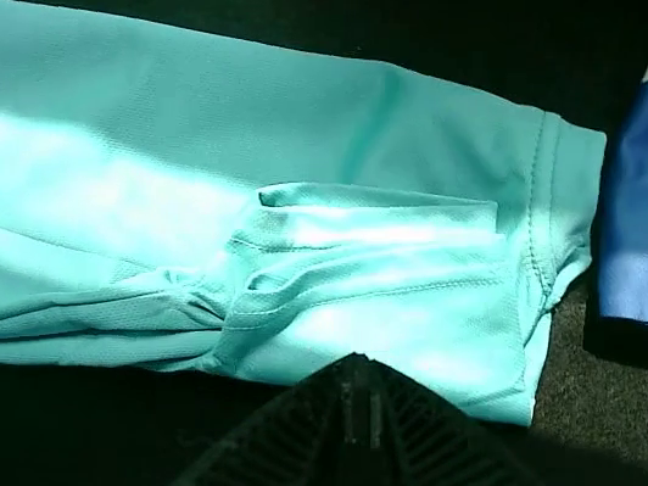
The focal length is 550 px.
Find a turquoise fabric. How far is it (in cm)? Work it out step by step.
Location: (245, 210)
Endpoints: (266, 381), (304, 54)
Size in the image = √((304 - 266)² + (381 - 54)²) = 329 px
True size ≈ 14.2 cm
Depth = focal length × true size / size in the image = 550 × 14.2 / 329 = 23.7 cm
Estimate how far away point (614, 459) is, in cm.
25.8
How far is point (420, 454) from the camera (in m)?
0.099
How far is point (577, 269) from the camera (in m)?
0.246
